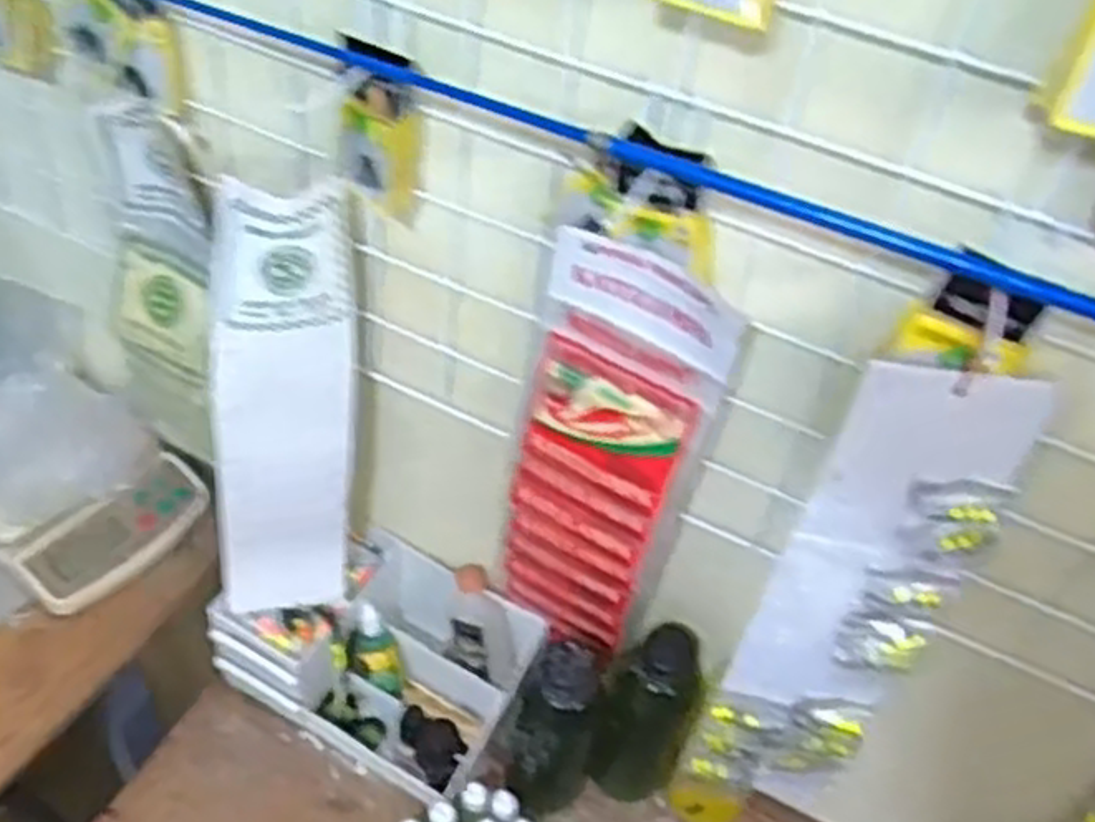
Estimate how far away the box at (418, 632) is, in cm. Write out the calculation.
Edge pixels: (214, 600), (486, 748)
Real span ≈ 25.5 cm
Span in the image = √((486 − 214)² + (748 − 600)²) = 310 px
Focal length ≈ 1130 px
Distance = focal length × real span ÷ span in the image = 1130 × 25.5 ÷ 310 = 93.0 cm
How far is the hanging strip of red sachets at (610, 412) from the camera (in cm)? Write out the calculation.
Edge pixels: (664, 256), (550, 627)
Real span ≈ 25.3 cm
Span in the image = √((664 − 550)² + (627 − 256)²) = 388 px
Distance = focal length × real span ÷ span in the image = 1130 × 25.3 ÷ 388 = 73.7 cm
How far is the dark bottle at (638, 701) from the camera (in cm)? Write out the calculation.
Edge pixels: (679, 622), (619, 801)
Real span ≈ 14.4 cm
Span in the image = √((679 − 619)² + (801 − 622)²) = 189 px
Distance = focal length × real span ÷ span in the image = 1130 × 14.4 ÷ 189 = 86.1 cm
